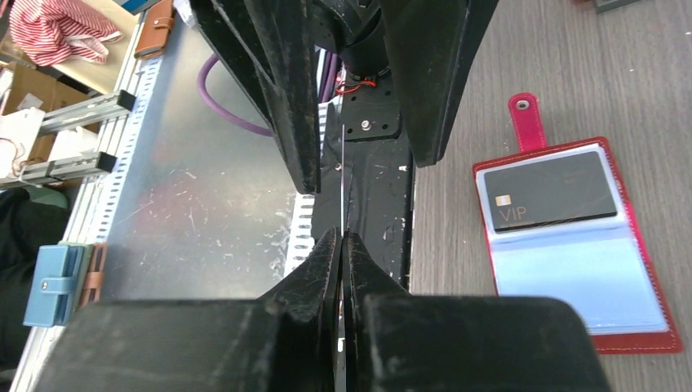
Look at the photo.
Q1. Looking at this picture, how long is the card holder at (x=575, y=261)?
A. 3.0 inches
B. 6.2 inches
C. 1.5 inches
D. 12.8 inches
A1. B. 6.2 inches

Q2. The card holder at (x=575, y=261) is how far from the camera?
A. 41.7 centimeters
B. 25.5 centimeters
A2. B. 25.5 centimeters

